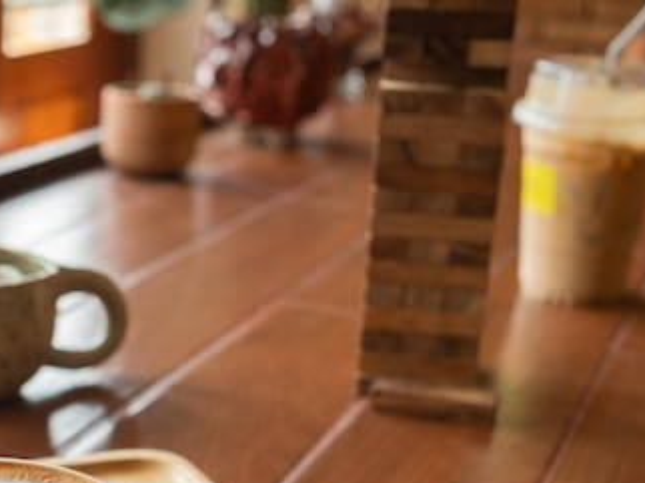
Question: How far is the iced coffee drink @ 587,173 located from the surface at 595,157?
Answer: 12 millimetres

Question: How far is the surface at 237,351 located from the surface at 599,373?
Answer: 181 millimetres

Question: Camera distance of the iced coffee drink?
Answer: 1120 millimetres

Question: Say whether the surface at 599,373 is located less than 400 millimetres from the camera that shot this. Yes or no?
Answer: no

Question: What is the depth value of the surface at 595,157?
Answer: 1111 millimetres

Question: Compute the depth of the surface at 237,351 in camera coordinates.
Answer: 1046 millimetres

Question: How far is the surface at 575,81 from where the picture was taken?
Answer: 1106 millimetres

